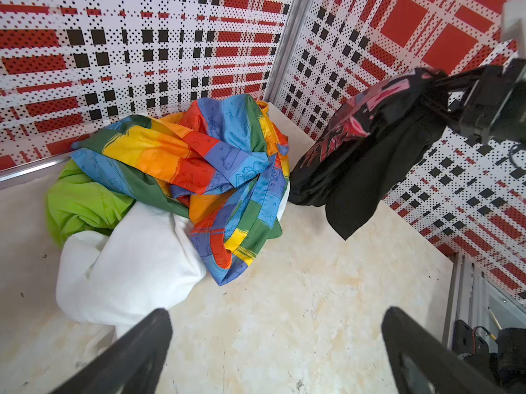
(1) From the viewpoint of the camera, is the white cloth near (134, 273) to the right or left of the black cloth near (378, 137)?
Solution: left
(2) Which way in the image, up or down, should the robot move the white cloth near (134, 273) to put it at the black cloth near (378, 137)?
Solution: up
